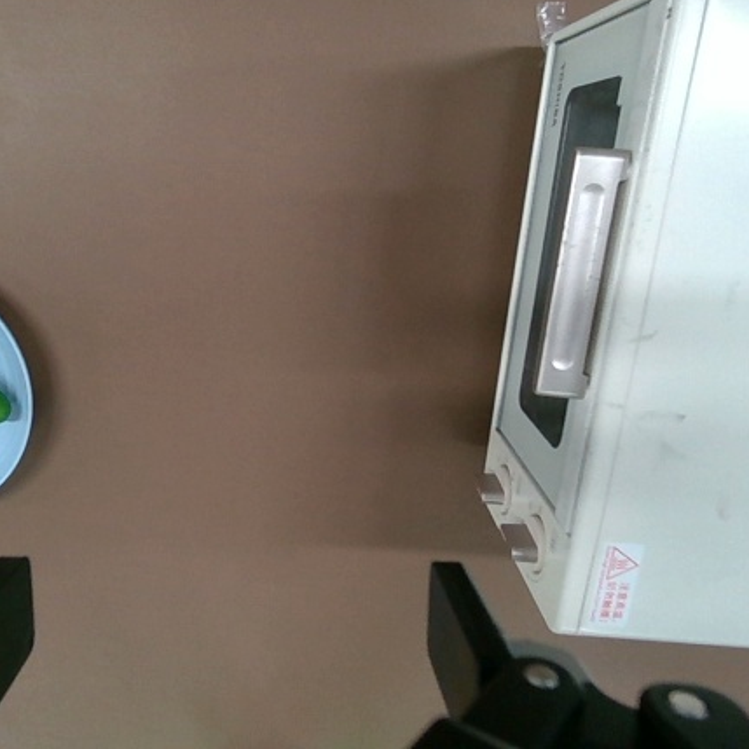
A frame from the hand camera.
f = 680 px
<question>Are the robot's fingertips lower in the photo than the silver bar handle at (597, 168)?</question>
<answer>yes</answer>
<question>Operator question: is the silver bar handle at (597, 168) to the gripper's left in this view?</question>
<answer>no</answer>
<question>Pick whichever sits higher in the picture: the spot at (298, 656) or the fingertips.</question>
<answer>the fingertips</answer>
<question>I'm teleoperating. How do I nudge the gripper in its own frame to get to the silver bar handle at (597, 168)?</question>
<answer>right 0.167 m; up 0.111 m; forward 0.201 m</answer>
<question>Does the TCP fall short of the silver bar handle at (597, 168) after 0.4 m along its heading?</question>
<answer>no</answer>
